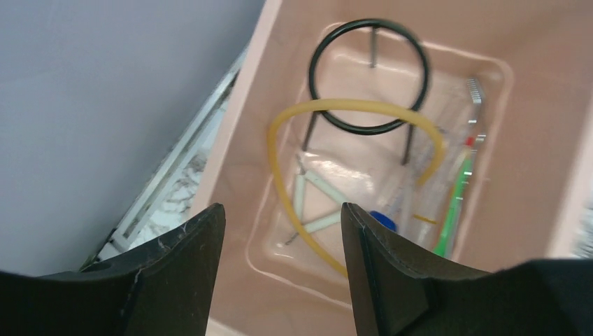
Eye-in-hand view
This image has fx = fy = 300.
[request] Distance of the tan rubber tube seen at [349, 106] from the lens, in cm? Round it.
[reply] 20 cm
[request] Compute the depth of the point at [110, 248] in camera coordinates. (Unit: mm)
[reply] 369 mm
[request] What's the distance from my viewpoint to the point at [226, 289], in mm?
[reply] 230 mm
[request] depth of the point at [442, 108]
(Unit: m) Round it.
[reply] 0.31 m
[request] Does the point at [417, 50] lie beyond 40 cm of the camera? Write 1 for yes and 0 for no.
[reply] 0
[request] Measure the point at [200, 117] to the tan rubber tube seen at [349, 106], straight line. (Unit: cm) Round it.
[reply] 24 cm
